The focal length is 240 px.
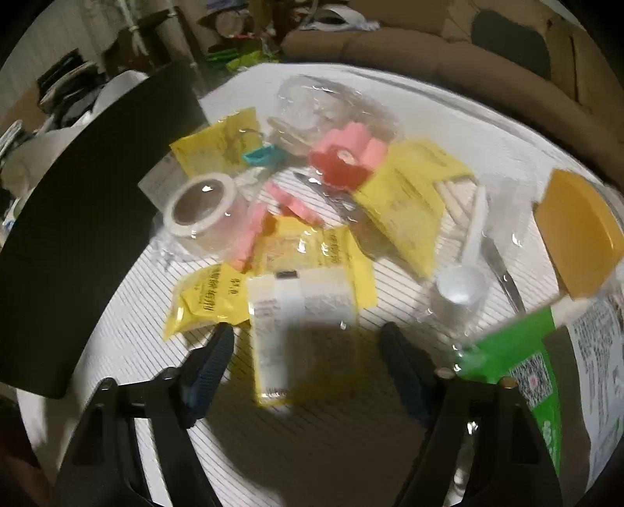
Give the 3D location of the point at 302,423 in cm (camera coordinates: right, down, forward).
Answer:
(-0.2, 8.7, 10.6)

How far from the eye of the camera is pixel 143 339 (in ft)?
0.471

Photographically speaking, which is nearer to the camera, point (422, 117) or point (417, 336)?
point (417, 336)

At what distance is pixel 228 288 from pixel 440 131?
0.245 m

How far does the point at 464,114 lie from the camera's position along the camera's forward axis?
20.5 centimetres

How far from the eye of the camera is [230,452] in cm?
10.0

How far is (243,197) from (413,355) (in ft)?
0.490

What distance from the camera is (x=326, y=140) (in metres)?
0.147

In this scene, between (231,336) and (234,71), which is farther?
(234,71)

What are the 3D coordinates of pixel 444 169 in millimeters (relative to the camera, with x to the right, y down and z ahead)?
(113, -73, 162)

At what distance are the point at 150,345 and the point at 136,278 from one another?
0.066 meters

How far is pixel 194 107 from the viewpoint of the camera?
6.37 inches

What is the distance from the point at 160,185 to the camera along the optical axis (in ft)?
0.566

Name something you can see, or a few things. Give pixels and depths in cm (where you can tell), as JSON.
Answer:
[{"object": "tape roll", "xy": [199, 211], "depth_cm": 17.0}, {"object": "yellow-lidded jar", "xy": [582, 234]}, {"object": "white striped cloth", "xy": [312, 437], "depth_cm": 10.1}, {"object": "white scoop", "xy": [465, 281]}, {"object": "teal clip", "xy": [258, 156], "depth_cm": 19.4}]

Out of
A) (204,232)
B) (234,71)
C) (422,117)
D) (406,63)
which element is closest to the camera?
(204,232)

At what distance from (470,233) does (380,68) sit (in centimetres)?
78.5

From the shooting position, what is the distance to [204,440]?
105 millimetres

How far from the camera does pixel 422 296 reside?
127mm
